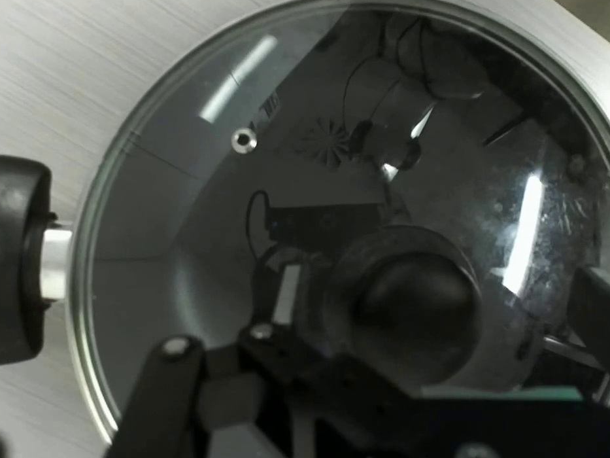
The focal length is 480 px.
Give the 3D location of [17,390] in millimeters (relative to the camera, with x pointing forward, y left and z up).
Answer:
(311, 175, -99)

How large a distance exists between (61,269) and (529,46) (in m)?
0.218

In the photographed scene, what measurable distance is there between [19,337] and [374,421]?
0.599 feet

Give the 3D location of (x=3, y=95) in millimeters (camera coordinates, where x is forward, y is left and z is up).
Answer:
(296, 174, 78)

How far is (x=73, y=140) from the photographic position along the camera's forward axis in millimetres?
300

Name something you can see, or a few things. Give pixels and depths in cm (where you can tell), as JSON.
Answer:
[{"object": "knob", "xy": [415, 311], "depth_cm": 15.9}, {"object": "lid", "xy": [188, 220]}]

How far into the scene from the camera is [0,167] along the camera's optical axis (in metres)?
0.203

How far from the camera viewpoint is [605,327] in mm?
132

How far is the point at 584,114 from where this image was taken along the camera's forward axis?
0.196 m

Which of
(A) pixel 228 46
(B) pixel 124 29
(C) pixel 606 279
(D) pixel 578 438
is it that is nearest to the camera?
(D) pixel 578 438

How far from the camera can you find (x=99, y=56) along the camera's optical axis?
296 mm

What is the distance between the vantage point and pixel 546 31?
0.994 ft

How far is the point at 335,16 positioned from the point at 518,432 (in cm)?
17.2

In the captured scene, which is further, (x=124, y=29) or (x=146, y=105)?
(x=124, y=29)

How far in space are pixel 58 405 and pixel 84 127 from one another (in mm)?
172

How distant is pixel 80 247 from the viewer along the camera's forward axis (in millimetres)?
204

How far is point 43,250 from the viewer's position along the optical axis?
20.9cm

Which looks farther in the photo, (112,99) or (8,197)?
(112,99)
